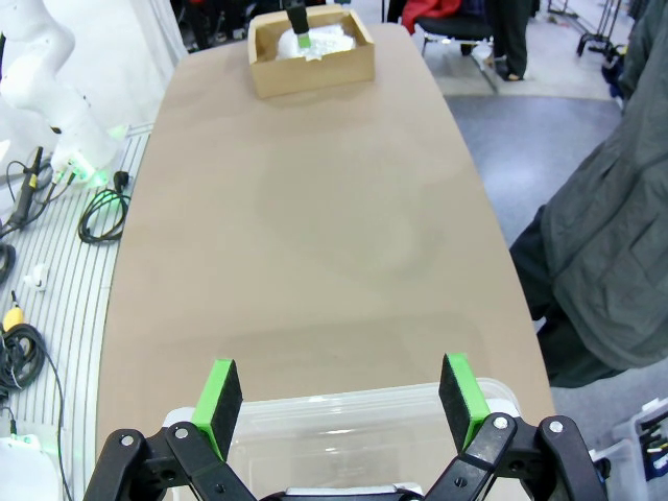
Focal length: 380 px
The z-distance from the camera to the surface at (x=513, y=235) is 1581 millimetres.
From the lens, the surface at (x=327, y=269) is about 511 millimetres away.
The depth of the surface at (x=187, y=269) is 530 millimetres.
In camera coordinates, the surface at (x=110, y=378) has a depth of 450 millimetres.
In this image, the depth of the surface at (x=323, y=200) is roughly 572 millimetres.
